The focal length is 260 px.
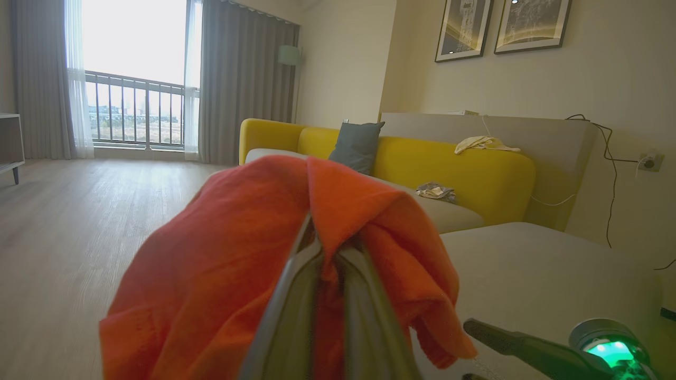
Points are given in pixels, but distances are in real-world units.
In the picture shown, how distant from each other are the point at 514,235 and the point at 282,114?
3278 millimetres

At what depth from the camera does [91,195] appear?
1.671m

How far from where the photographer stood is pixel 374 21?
7.944 ft

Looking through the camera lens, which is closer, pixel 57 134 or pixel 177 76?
pixel 57 134

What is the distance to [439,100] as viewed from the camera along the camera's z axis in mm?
2109

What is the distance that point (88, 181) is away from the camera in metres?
1.943

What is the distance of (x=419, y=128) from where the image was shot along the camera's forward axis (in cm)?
196.0

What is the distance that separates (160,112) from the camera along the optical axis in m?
2.958

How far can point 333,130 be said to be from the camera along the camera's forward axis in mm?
2440

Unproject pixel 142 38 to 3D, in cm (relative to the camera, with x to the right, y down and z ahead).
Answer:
(-206.1, -154.1, 267.1)

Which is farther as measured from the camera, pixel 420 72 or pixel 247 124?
pixel 247 124

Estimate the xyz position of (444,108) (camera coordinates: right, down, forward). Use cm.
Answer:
(87.0, -59.4, 207.7)

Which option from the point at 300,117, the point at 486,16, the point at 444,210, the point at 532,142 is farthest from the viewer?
the point at 300,117

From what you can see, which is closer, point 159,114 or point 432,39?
point 432,39

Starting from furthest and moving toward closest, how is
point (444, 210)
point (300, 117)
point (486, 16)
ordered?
1. point (300, 117)
2. point (486, 16)
3. point (444, 210)

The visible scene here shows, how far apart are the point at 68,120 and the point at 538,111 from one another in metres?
3.878

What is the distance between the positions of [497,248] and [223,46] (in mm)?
3441

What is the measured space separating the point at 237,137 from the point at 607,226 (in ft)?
11.428

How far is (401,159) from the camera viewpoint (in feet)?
5.788

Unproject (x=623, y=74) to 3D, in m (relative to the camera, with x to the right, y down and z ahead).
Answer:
(1.454, -0.551, 1.220)

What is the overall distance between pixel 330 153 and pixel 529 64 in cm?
148.2

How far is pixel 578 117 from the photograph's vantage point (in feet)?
4.525

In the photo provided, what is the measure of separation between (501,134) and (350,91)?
159.8 cm
